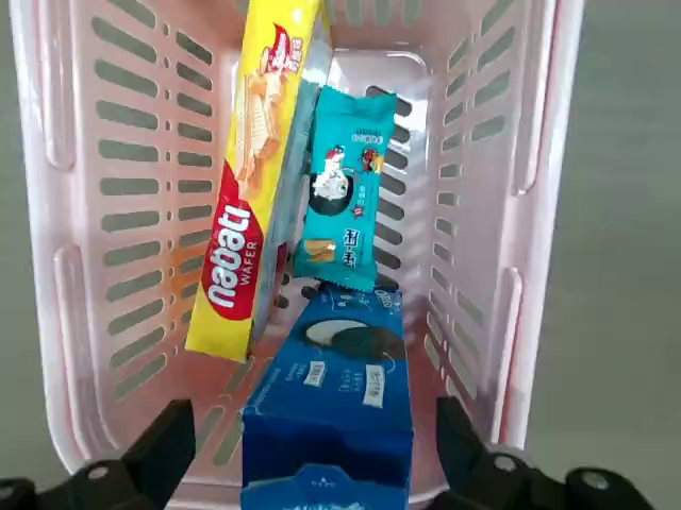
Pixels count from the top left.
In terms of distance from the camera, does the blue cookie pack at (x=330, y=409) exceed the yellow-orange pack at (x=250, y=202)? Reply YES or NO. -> NO
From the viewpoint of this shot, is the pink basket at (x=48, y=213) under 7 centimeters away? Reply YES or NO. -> NO
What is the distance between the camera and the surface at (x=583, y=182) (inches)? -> 11.3
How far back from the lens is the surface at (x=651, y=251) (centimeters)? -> 29.2
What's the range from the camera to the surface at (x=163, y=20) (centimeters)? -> 21.4
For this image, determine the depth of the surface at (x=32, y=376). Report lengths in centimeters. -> 34.4
